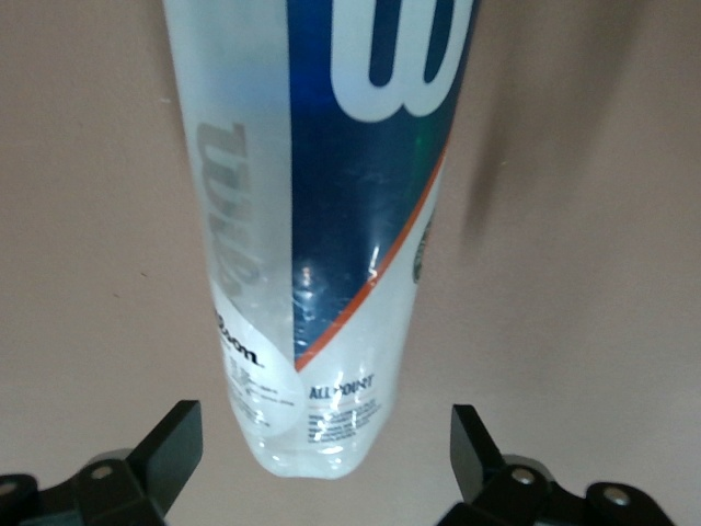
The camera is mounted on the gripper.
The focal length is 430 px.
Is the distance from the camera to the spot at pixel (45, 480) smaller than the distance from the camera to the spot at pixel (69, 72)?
no

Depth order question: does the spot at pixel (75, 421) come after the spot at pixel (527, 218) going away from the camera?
yes

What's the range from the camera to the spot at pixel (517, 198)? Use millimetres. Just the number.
174

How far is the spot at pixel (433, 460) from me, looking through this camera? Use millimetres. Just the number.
303

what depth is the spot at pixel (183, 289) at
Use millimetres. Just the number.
212

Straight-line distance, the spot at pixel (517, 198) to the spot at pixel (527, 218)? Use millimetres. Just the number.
11

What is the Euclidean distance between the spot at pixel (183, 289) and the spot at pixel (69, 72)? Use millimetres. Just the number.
103

